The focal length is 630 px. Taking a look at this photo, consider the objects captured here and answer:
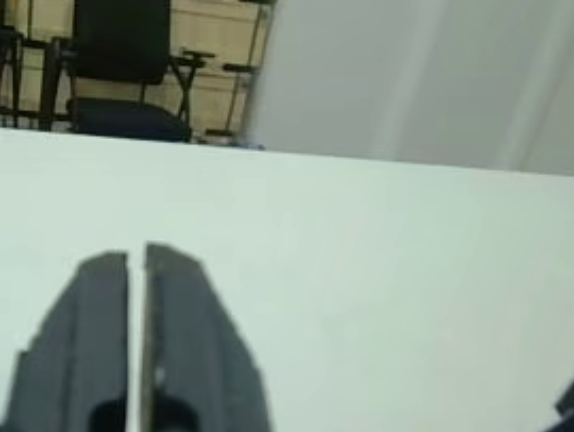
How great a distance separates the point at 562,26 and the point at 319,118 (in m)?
1.003

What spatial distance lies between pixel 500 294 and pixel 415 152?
8.798ft

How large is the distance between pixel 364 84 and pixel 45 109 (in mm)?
1380

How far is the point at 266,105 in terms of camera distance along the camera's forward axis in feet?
9.753

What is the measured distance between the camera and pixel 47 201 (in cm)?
46.1

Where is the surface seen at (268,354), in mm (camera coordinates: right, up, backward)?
(-8, -69, -318)

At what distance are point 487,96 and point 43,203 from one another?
9.382 feet

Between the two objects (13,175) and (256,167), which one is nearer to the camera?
(13,175)

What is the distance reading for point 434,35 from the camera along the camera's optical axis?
9.840 ft

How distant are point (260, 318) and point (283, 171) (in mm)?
344

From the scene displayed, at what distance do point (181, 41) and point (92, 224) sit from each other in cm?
257.7

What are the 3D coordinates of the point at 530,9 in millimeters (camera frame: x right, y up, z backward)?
(945, 811, -3029)

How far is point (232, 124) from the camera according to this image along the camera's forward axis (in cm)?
303.3

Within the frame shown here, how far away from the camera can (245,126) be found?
304.3 cm

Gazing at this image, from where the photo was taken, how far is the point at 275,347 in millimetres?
326

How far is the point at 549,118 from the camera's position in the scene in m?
3.084

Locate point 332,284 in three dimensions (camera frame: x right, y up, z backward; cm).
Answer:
(3.0, -4.5, -43.0)

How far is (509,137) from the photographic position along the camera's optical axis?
3150mm

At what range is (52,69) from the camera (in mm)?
2447
